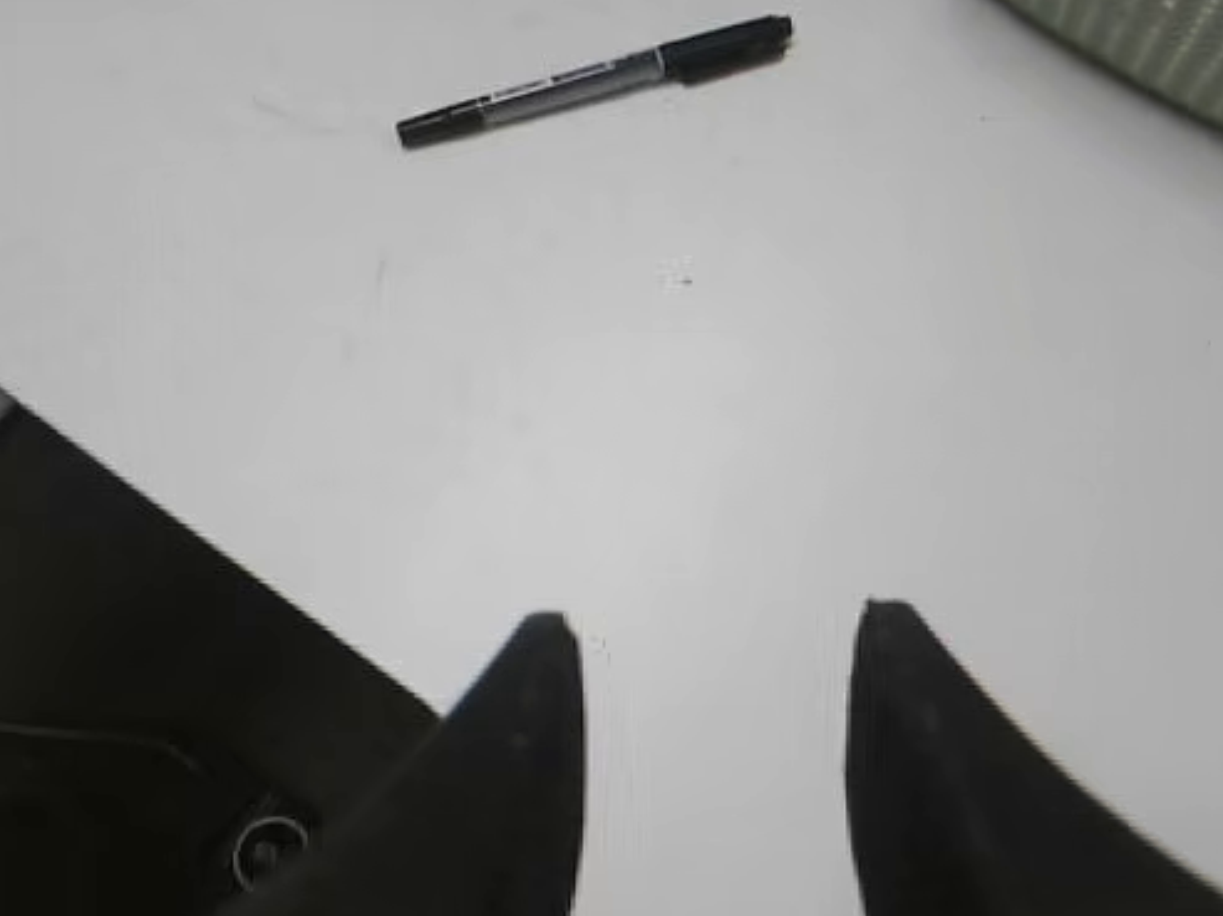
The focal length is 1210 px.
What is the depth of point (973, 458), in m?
0.36
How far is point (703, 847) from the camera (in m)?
0.32
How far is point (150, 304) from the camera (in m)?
0.36
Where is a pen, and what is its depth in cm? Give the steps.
Pixel: (591, 78)
Endpoints: (401, 141), (793, 33)
Span in pixels = √((793 - 401)² + (141 - 33)²) = 407 px
Real span ≈ 13.5 cm
Depth = focal length × real span / span in pixels = 1210 × 13.5 / 407 = 40.1 cm
